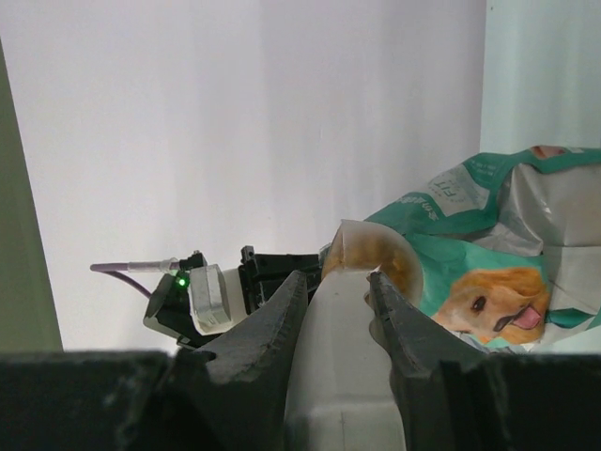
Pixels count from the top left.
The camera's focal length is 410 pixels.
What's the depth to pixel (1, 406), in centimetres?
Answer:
3.4
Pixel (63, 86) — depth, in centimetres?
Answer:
84.4
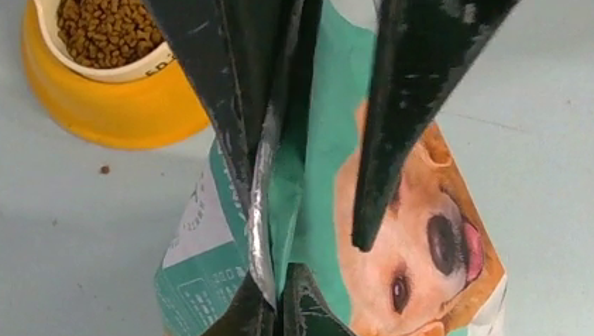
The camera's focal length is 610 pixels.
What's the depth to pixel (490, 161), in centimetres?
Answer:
46.7
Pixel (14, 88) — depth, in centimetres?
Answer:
52.9
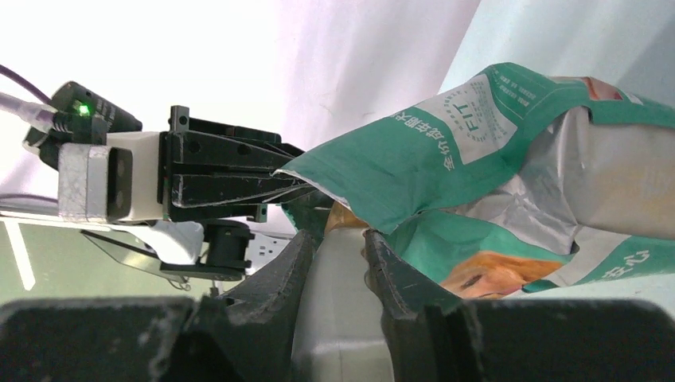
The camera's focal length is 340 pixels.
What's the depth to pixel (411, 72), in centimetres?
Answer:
75.0
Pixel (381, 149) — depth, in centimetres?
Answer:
18.6
